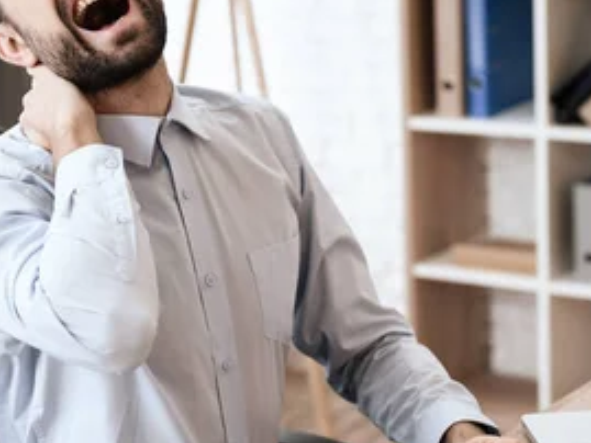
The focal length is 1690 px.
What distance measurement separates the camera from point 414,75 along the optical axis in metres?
4.13

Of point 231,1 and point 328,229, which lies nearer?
point 328,229

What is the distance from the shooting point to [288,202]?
2.12 meters

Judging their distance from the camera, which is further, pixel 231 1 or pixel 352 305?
pixel 231 1

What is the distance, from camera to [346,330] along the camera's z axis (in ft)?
7.00

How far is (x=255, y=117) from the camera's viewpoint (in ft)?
7.09

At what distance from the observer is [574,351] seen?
4.22 metres

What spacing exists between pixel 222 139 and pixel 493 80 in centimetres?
208

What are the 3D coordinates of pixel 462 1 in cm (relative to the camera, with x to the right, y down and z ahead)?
(39, -52, 403)

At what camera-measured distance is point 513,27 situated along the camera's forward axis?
4.12 m

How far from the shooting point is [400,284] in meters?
4.62

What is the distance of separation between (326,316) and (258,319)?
0.15 meters

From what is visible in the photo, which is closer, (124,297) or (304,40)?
(124,297)

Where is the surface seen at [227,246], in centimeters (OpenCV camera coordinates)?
(-8, 3, 202)

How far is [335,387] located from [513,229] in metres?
2.36

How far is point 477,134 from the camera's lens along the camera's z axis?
14.2 ft

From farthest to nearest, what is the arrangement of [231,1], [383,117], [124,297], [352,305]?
1. [383,117]
2. [231,1]
3. [352,305]
4. [124,297]

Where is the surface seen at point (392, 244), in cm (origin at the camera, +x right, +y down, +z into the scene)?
(26, 6, 459)

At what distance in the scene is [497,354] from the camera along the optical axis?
4569mm

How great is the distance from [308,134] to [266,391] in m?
2.63

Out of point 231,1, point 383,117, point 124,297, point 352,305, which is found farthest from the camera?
point 383,117

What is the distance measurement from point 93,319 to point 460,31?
2.44 meters

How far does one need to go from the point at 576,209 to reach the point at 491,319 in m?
0.62
